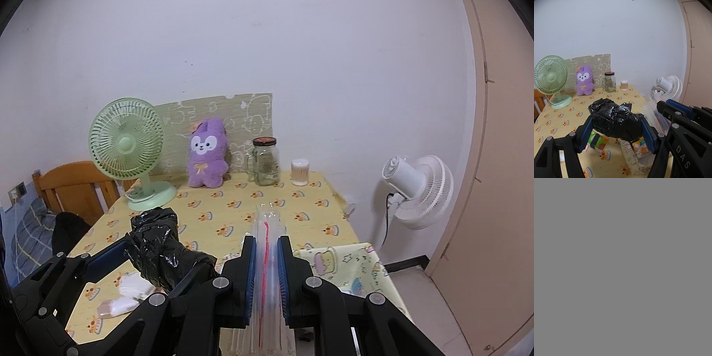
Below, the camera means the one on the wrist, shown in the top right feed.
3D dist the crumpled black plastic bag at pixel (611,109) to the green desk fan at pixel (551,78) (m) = 0.399
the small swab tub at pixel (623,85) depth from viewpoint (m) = 0.635
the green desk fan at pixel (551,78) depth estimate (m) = 0.302
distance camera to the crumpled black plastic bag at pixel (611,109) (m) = 0.106
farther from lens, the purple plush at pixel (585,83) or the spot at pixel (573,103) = purple plush at pixel (585,83)
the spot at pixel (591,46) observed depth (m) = 0.565
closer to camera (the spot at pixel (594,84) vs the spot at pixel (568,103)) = spot at pixel (568,103)
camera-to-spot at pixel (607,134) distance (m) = 0.099
